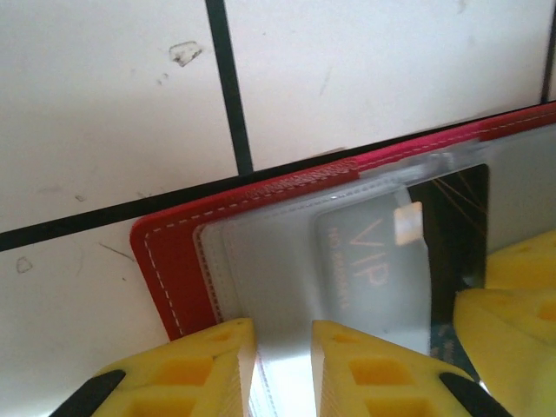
* **the red card holder at (162, 239) side-to-side offset from the gripper axis:** 28 mm to the left
* **Wrist image vertical direction from the gripper's centerline for the red card holder at (162, 239):** up
